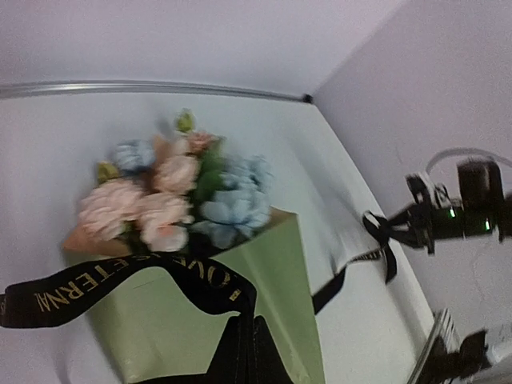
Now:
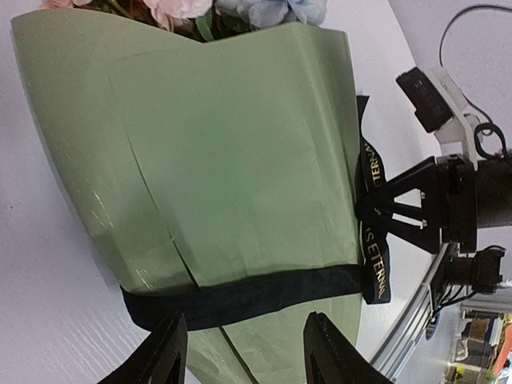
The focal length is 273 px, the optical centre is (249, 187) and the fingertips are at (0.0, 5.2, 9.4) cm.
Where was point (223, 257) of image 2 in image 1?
out of view
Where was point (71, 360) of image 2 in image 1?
out of view
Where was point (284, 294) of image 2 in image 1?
out of view
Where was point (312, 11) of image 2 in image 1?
[256, 224]
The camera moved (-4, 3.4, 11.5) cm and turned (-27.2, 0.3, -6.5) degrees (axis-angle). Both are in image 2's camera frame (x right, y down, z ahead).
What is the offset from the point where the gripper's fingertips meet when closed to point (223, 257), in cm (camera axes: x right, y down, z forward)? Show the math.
In image 1: out of view, so can't triangulate
Estimated depth: about 15.3 cm
Right of the camera = (x - centre x) * depth / focal length = (223 - 249) * 15.3 / 273 = -1.5 cm
Down from the camera = (y - centre y) * depth / focal length = (257 - 187) * 15.3 / 273 = 3.9 cm
Offset = (right, down, depth) - fingertips = (-1.5, 3.9, 15.3) - (0.0, 5.2, 9.4) = (-1.5, -1.3, 5.9) cm
Would closing now pinch that exact spot? no
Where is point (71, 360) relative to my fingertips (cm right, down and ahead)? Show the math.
In image 1: out of view, so can't triangulate
Estimated depth: about 12.5 cm
Right of the camera: about -11.4 cm
Down from the camera: about 11.2 cm
Offset = (right, down, depth) - fingertips = (-11.4, 11.2, 12.5) - (0.0, 5.2, 9.4) = (-11.4, 6.0, 3.1) cm
Would closing now pinch that exact spot? no
